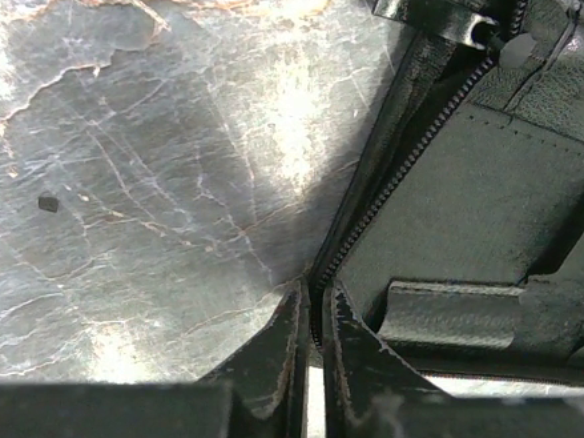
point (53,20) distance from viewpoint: 10 centimetres.
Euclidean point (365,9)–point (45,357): 12 centimetres.
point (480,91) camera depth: 13 centimetres.
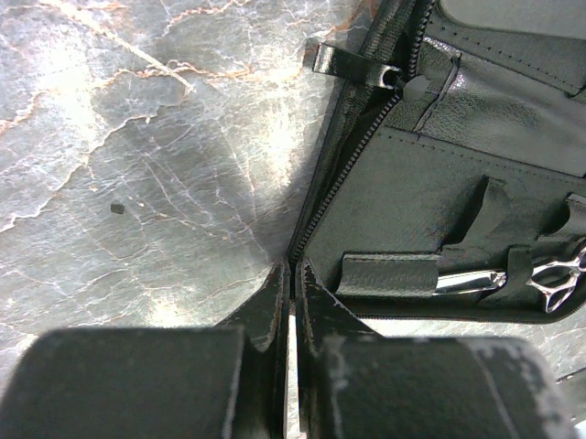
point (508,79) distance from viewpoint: 14 centimetres.
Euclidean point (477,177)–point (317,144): 8 centimetres.
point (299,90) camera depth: 12 centimetres.
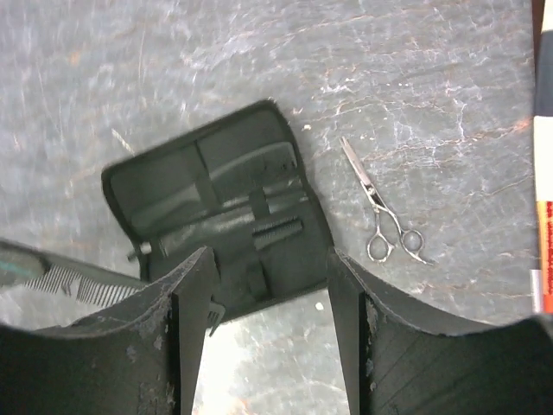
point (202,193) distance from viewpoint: 38 centimetres.
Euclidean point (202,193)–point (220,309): 13 centimetres.
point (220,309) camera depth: 36 centimetres.
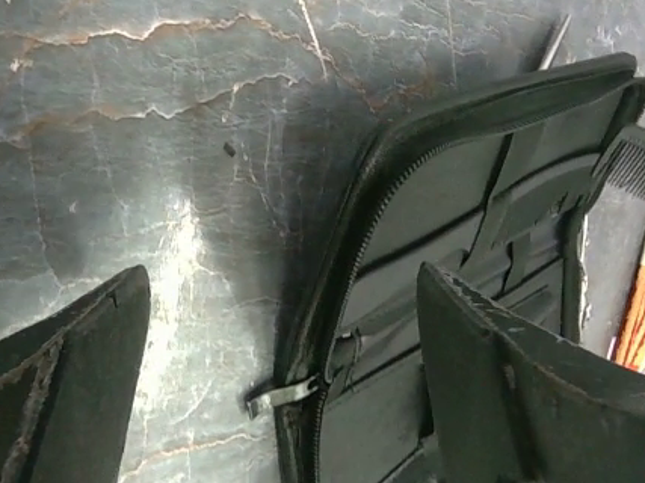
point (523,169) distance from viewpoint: 26 centimetres.
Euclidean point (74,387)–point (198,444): 11 centimetres.
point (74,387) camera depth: 10 centimetres.
